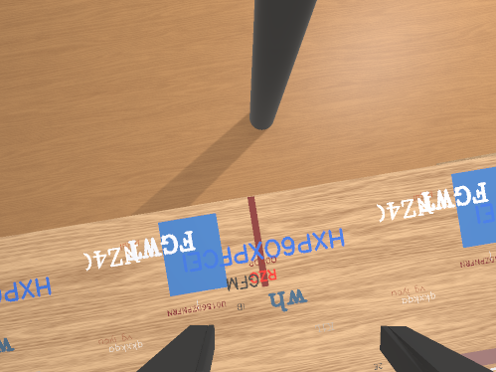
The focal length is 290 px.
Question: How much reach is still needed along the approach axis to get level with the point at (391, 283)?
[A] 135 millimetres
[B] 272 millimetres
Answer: A

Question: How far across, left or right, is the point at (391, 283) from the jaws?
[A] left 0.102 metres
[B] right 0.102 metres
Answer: B

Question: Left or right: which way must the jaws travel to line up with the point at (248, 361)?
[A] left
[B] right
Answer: A

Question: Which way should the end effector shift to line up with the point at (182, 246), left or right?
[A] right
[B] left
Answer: B

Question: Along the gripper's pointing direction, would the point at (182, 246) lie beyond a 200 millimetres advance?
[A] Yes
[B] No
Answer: B

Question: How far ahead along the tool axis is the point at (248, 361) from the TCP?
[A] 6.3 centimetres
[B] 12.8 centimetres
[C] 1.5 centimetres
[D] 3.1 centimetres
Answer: B

